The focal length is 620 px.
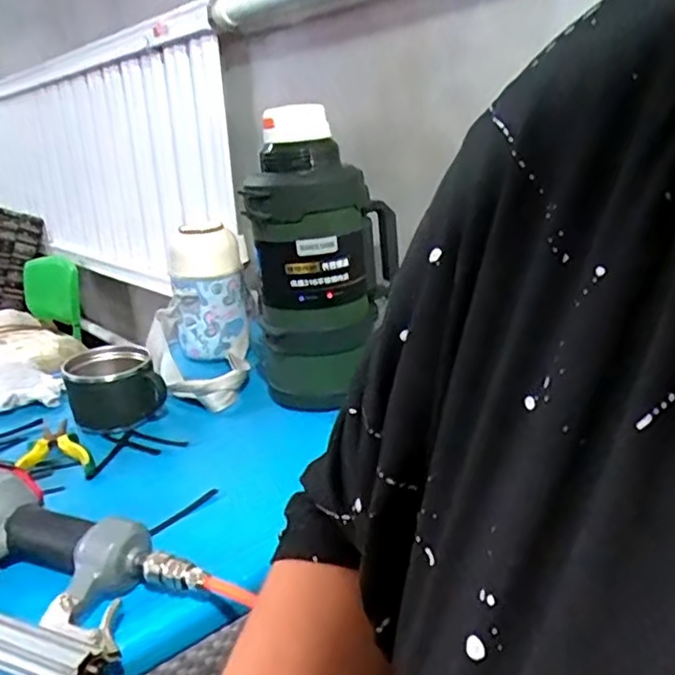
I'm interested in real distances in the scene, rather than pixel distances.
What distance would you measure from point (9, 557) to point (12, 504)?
0.048 metres

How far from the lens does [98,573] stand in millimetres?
466

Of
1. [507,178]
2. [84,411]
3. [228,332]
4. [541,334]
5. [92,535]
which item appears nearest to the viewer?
[541,334]

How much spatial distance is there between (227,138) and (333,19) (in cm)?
30.0

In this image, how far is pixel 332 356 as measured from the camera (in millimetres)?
766

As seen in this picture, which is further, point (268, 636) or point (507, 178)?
point (268, 636)

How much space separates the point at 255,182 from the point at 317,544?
0.497m

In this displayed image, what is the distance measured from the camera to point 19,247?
220.2 cm

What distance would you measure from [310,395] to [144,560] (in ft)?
1.106

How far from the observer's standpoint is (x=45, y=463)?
70.4 cm

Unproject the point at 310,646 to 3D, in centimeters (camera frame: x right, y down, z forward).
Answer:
(-1.2, 13.9, 27.9)

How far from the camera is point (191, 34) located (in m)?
1.051

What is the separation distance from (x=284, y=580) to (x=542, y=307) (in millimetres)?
203

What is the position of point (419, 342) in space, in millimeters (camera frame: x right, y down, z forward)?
(32, 2, 242)

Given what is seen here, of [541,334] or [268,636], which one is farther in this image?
[268,636]

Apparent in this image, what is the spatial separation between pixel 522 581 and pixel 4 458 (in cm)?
74.0

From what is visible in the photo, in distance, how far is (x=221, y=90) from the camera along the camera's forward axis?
1.025 meters

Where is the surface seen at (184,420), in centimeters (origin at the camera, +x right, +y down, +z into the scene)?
(-19.7, 10.6, 79.5)

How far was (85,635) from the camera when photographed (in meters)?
0.418

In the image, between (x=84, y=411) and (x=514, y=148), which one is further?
(x=84, y=411)

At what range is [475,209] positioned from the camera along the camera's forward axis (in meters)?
0.224

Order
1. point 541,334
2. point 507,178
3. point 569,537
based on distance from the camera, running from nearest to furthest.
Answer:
point 569,537 → point 541,334 → point 507,178

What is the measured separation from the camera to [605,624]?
0.142 metres
